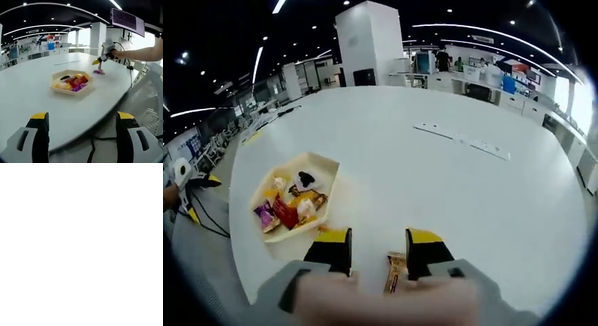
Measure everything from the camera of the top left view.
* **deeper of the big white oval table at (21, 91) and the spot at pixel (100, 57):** the spot at pixel (100, 57)
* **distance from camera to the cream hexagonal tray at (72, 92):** 25.7 centimeters
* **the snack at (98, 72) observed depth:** 48.8 centimeters
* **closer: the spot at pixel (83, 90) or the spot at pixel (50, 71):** the spot at pixel (83, 90)
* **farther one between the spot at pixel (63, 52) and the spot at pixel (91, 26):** the spot at pixel (91, 26)
